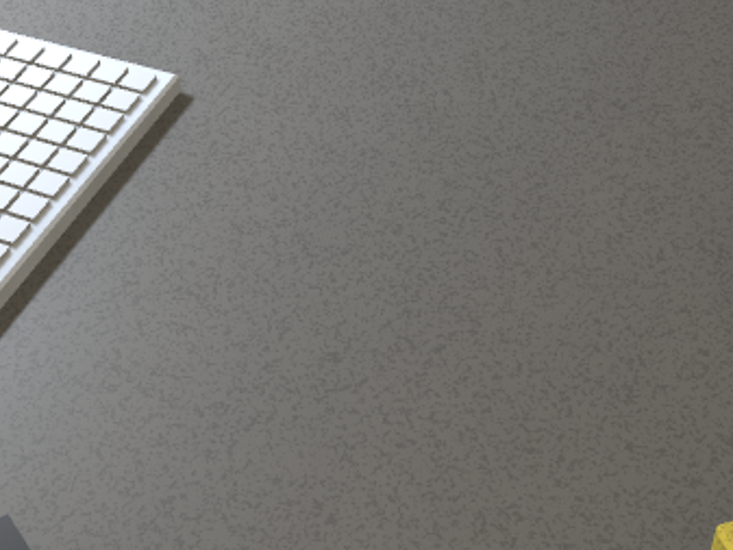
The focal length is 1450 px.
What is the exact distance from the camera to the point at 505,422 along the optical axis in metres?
0.659

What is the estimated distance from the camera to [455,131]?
802 millimetres

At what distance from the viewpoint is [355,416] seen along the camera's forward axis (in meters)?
0.661

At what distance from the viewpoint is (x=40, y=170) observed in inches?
30.00

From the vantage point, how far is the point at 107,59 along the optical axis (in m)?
0.830

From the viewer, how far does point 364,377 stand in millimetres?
678

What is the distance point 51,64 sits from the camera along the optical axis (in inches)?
32.42
